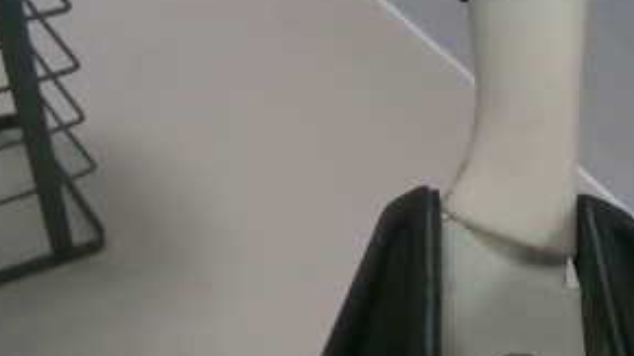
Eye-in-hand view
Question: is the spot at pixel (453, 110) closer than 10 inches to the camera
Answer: No.

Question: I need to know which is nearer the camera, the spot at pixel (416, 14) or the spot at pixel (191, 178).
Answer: spot at pixel (191, 178)

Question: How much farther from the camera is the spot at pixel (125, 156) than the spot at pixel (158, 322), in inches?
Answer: 3.9

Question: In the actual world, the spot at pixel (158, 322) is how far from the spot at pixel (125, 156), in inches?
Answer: 5.9

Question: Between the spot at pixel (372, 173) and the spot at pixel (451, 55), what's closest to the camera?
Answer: spot at pixel (372, 173)

